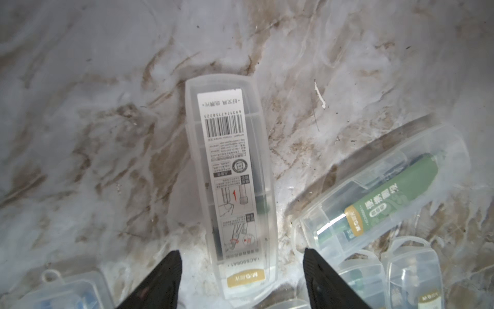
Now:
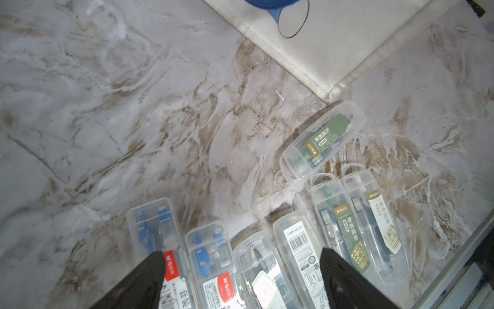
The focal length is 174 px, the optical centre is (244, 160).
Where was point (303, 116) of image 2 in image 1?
[354, 142]
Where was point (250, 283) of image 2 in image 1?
out of view
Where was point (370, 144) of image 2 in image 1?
[448, 201]
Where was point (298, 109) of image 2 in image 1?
[346, 129]
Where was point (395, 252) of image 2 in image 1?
out of view
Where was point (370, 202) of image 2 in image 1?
[421, 305]
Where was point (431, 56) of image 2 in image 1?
out of view
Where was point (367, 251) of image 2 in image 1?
out of view
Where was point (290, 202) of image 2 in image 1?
[295, 283]
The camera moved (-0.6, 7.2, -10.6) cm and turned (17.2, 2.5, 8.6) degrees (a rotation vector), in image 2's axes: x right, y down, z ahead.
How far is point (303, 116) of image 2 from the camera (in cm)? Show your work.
Same point in image 1: (354, 142)
Lens distortion: small
Without the rotation = (354, 142) rotated by (-17.2, -2.5, -8.6) degrees = (344, 179)
Disparity in y = 179 - 116 = 63 px
Pixels from centre = 179 - 160 = 19 px
Depth = (focal length · move down - pixels from centre · move ahead) / disparity = (174 · 7.2 - 19 · (-10.6)) / 63 = (1252.8 - (-201.4)) / 63 = 1454.2 / 63 = 23.1 cm
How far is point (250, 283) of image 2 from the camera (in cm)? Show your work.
Same point in image 1: out of view, so can't triangulate
Depth ≈ 18.2 cm
